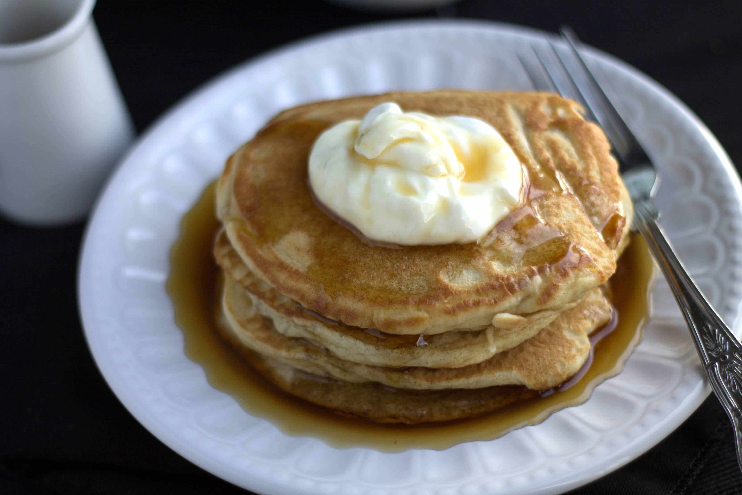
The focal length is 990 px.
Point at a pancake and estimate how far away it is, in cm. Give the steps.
Position in the image: (448, 271)
Endpoints: (225, 227), (629, 218)
Size in pixels = sqrt((629 - 225)^2 + (227 - 218)^2) = 404 px
Physical size ≈ 10.2 cm
Depth = focal length * physical size / size in pixels = 990 * 10.2 / 404 = 25.0 cm
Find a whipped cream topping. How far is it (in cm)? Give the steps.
Position in the image: (415, 177)
Endpoints: (309, 166), (524, 185)
Size in pixels = sqrt((524 - 309)^2 + (185 - 166)^2) = 216 px
Physical size ≈ 5.4 cm
Depth = focal length * physical size / size in pixels = 990 * 5.4 / 216 = 24.8 cm
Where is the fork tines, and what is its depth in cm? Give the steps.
Position in the image: (582, 90)
Endpoints: (536, 47), (644, 161)
Size in pixels = sqrt((644 - 536)^2 + (161 - 47)^2) = 157 px
Physical size ≈ 5.1 cm
Depth = focal length * physical size / size in pixels = 990 * 5.1 / 157 = 32.2 cm
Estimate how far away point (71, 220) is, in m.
0.32
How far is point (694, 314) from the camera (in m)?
0.25
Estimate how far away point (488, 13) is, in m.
0.38
